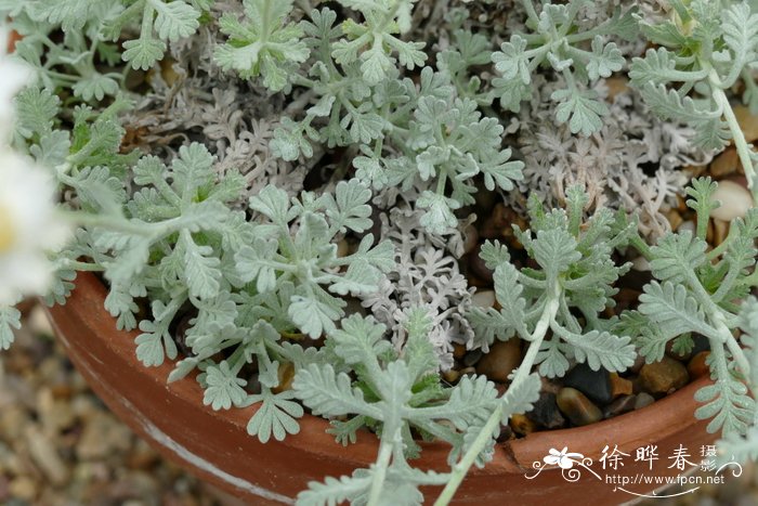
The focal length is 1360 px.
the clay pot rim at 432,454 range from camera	0.439 m
